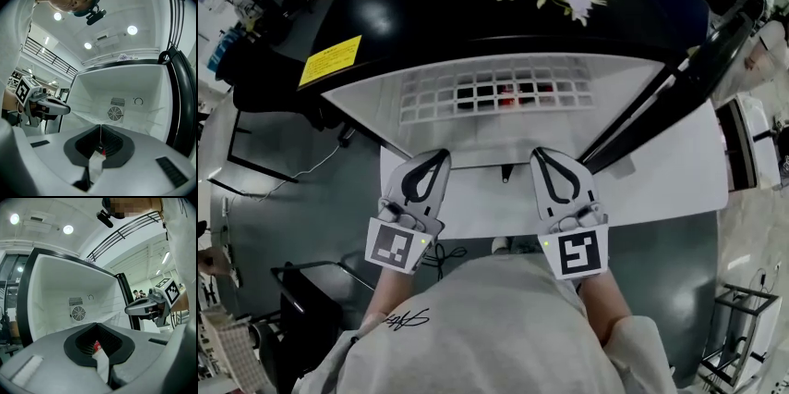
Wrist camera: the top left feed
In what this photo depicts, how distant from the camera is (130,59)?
200 millimetres

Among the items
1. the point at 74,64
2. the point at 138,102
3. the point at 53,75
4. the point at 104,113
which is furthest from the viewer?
the point at 74,64

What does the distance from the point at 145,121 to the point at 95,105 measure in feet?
1.072

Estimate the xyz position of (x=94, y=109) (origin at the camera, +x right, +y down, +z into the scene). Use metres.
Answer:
(-0.026, 0.082, 0.421)

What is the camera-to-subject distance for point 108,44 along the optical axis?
2.982 meters

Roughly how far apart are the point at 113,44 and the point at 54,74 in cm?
456.4

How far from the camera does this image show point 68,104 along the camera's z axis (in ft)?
0.928

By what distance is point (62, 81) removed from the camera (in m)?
4.387

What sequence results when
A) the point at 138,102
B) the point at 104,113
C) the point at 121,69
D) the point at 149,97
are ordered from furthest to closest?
the point at 104,113
the point at 138,102
the point at 149,97
the point at 121,69

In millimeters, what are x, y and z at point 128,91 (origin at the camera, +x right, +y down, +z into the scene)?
(181, -36, 314)

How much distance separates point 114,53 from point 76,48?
9.810 ft

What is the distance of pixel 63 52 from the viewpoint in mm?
3338

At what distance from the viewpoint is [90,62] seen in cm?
454.1

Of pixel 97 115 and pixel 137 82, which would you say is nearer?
pixel 137 82

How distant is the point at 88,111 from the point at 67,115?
0.158 m

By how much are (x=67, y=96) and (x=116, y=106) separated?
28.6 centimetres

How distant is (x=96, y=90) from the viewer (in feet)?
1.426

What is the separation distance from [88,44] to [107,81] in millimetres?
4649

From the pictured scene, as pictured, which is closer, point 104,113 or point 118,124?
point 118,124

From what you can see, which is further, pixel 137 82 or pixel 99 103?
pixel 99 103

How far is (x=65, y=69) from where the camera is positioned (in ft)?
12.505

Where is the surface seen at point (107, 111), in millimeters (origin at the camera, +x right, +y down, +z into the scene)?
(61, 87, 362)

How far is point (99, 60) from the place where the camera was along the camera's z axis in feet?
13.528
